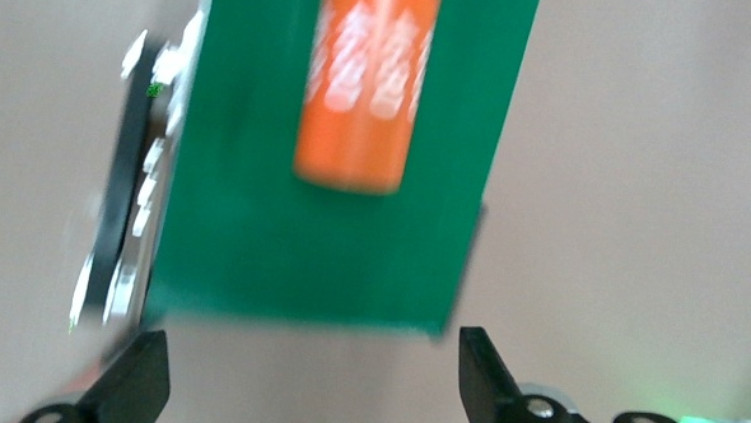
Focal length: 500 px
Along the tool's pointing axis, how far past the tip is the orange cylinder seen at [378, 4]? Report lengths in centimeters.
4.1
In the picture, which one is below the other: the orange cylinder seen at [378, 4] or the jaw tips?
the jaw tips
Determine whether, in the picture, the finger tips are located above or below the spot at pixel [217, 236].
below
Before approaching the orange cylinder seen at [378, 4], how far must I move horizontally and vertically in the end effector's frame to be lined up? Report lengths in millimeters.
right: 22, up: 118
